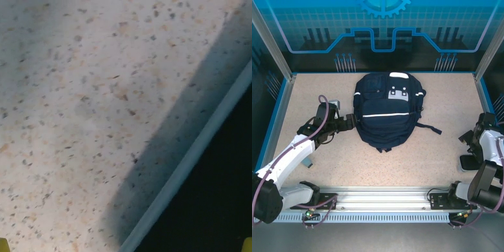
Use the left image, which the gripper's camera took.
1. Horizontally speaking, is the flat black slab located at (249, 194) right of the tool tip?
yes
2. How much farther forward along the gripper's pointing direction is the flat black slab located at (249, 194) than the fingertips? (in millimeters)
That'd be 43 millimeters.
